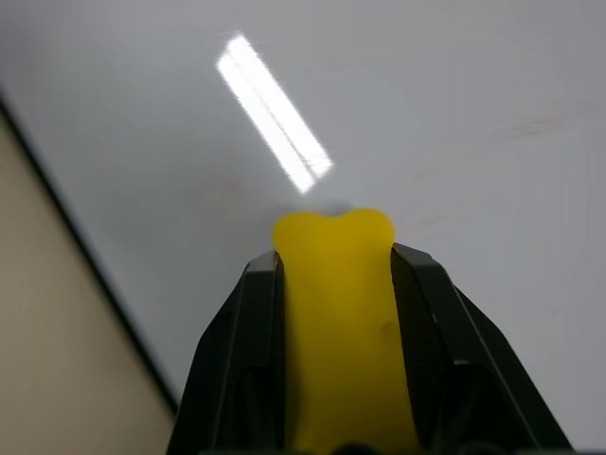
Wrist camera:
real distance the spot at [278, 181] to the yellow eraser at [335, 313] (mm) ... 54
real distance the spot at [341, 375] to the spot at [84, 224] (mm) ... 93
real distance the spot at [230, 221] to the spot at [101, 300] (mm) ... 47
real distance the spot at [168, 369] to the spot at [114, 291] (mm) ... 30
the yellow eraser at [335, 313] vs the spot at [278, 181] nearer camera ... yellow eraser at [335, 313]
the spot at [230, 221] depth from viewpoint (mm) ... 121
measured depth of the spot at [341, 375] (mm) ... 80
the spot at [101, 300] range from camera (mm) ... 116
